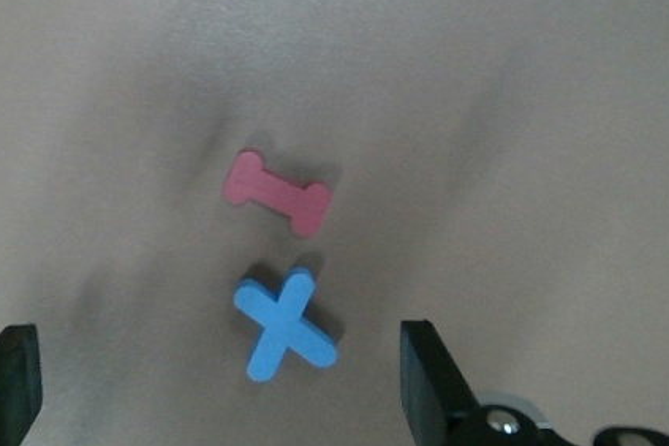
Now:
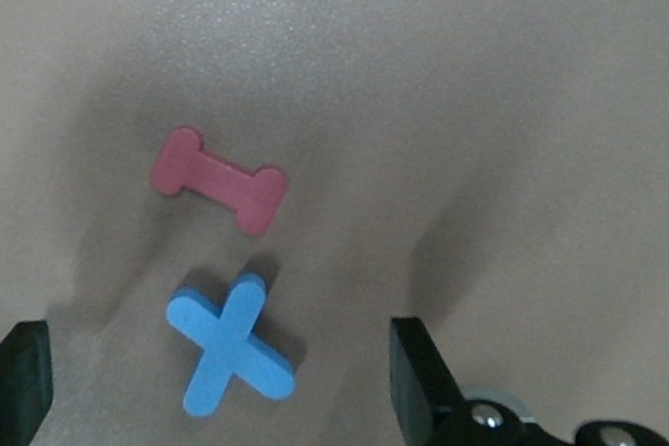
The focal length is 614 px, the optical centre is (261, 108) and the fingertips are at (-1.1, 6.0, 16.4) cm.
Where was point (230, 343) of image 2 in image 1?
[285, 323]
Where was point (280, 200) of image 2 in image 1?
[326, 208]
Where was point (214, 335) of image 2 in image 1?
[273, 317]
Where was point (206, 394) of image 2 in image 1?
[266, 364]
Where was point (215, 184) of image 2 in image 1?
[274, 196]
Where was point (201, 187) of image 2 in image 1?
[262, 199]
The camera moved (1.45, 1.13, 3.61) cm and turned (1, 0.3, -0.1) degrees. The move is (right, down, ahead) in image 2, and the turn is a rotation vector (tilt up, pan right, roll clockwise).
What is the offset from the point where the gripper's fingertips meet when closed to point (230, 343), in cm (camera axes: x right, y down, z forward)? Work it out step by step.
Same point in image 1: (285, 323)
Lens distortion: small
With the camera's turn undone = (285, 323) rotated by (-1, -0.3, 0.1) degrees = (282, 335)
Disparity in x = 282 − 230 = 52 px
Pixels from centre = 282 − 261 = 21 px
Depth = (focal length × move right − pixels from centre × move ahead) ÷ disparity = (614 × 1.45 − 21 × 3.61) ÷ 52 = (890.3 − 75.81) ÷ 52 = 814.49 ÷ 52 = 15.7 cm
Right of the camera = (x − centre x) × depth ÷ focal length = (230 − 261) × 15.7 ÷ 614 = -0.8 cm
Down from the camera = (y − centre y) × depth ÷ focal length = (343 − 108) × 15.7 ÷ 614 = 6.0 cm
Offset = (right, down, depth) − fingertips = (-0.8, 6.0, 15.7) − (-1.1, 6.0, 16.4) = (0.3, 0.0, -0.7) cm
Between the fingers? yes
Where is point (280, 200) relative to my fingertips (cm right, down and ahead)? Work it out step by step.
Same point in image 1: (326, 208)
Lens distortion: small
With the camera's turn undone = (326, 208) rotated by (-1, -0.3, 0.1) degrees = (323, 219)
Disparity in x = 323 − 280 = 43 px
Pixels from centre = 323 − 261 = 62 px
Depth = (focal length × move right − pixels from centre × move ahead) ÷ disparity = (614 × 1.45 − 62 × 3.61) ÷ 43 = (890.3 − 223.82) ÷ 43 = 666.48 ÷ 43 = 15.5 cm
Right of the camera = (x − centre x) × depth ÷ focal length = (280 − 261) × 15.5 ÷ 614 = 0.5 cm
Down from the camera = (y − centre y) × depth ÷ focal length = (200 − 108) × 15.5 ÷ 614 = 2.3 cm
Offset = (right, down, depth) − fingertips = (0.5, 2.3, 15.5) − (-1.1, 6.0, 16.4) = (1.6, -3.7, -0.9) cm
Between the fingers? no
